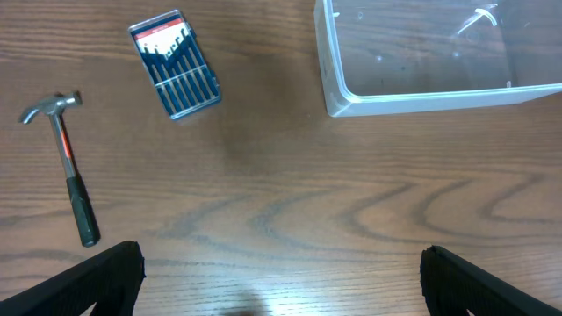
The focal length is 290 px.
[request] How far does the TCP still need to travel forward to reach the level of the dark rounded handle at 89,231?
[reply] 17.9 cm.
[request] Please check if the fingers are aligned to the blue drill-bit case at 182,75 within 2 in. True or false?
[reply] False.
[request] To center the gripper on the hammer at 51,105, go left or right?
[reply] Left.
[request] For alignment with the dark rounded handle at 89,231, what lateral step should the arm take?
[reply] 21.9 cm to the left.
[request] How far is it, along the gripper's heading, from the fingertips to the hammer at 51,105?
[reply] 26.0 cm.
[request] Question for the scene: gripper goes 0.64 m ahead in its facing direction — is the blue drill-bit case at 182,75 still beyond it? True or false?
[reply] False.
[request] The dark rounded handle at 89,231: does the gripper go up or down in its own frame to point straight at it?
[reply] Down.
